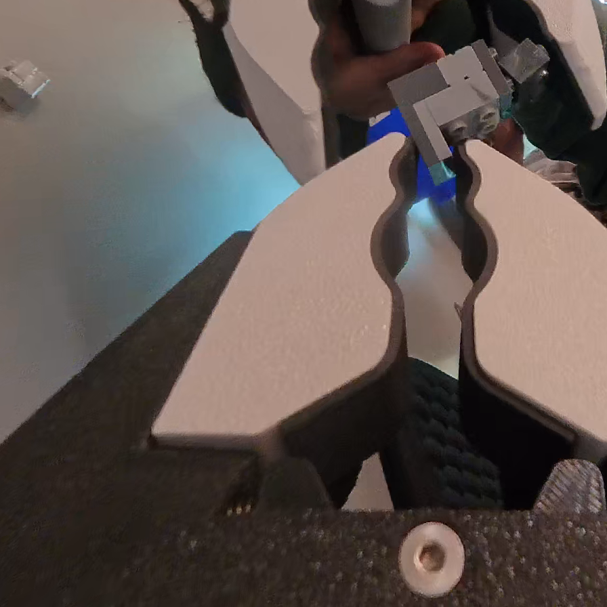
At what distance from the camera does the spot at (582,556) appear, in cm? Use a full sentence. Relative to the camera, the spot at (582,556) sits at a depth of 5.1 centimetres.
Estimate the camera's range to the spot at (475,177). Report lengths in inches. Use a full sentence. The depth of the spot at (475,177) is 4.0 inches.
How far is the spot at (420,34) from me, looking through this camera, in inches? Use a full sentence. Along the camera's viewing axis, the spot at (420,34) is 8.1 inches out.
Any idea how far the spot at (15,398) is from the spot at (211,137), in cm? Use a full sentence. A string stretched from the spot at (15,398) to the spot at (211,137) would measure 18.3 centimetres.
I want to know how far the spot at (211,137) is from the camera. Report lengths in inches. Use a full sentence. From where the picture was taken, the spot at (211,137) is about 11.8 inches away.
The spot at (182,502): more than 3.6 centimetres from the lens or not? Yes
